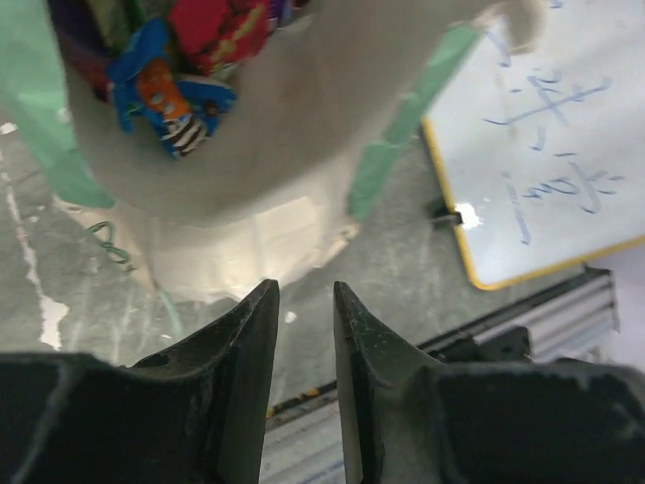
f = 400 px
Point column 255, row 450 is how far from point column 635, row 237? (Unit: cm) Use a full sentence.
The Euclidean distance from point column 635, row 237 to point column 255, row 450 measures 44.4 cm.
In this picture, how far from the camera is point column 38, row 261? (Unit: cm) Use a full sentence.
The camera depth at point column 38, row 261 is 26.5 cm.
What depth would a depth sensor at the camera report for point column 255, row 450? (Unit: cm) Use a full sentence.
From the viewpoint of this photo, point column 255, row 450 is 10.2 cm away.
Say the depth of point column 20, row 254. (Unit: cm) Use a full sentence.
The distance between the lens and point column 20, row 254 is 26.0 cm.
Report the depth value at point column 635, row 237. (Unit: cm) Use a full sentence.
From the lens, point column 635, row 237 is about 39.1 cm away.
Tell me the distance from the camera to point column 558, row 189. (Unit: cm) Use a full sentence.
The range from the camera to point column 558, row 189 is 38.1 cm.
quick q: point column 563, row 86 under 20 cm from the cam? (yes/no)
no
